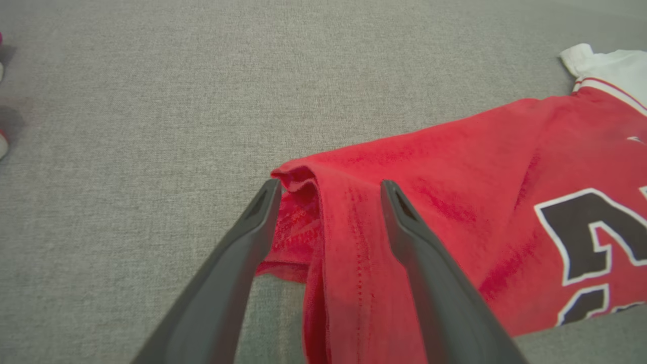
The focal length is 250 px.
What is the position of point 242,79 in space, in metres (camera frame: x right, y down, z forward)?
(-0.058, -0.069, 0.179)

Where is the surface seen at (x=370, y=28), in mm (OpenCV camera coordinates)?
(44, -134, 225)

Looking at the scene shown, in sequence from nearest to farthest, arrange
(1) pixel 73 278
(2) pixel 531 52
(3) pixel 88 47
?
(1) pixel 73 278 → (3) pixel 88 47 → (2) pixel 531 52

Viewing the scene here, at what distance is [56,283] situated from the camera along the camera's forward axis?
0.114 metres

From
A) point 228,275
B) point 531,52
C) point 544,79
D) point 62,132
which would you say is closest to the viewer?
point 228,275

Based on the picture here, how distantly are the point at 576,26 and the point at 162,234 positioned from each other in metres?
0.499

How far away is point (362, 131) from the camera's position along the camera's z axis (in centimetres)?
16.8

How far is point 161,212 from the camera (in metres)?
0.133

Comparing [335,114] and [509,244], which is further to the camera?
[335,114]

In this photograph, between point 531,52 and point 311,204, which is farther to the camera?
point 531,52

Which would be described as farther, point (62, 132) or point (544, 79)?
point (544, 79)

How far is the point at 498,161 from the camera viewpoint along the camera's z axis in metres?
0.149

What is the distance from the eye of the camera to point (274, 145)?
157 mm

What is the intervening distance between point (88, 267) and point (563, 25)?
0.514 metres

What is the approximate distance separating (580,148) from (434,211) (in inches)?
4.32

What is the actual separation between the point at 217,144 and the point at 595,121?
276 millimetres

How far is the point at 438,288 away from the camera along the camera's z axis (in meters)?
0.063

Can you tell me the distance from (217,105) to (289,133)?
0.054 m

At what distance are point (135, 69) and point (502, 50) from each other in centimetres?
32.1

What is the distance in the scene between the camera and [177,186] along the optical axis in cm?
13.9

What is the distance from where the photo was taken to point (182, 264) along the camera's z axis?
0.405 ft

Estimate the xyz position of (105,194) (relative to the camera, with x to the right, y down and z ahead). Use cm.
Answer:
(-12.1, 1.2, 13.4)

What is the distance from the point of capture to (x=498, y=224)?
0.126 meters
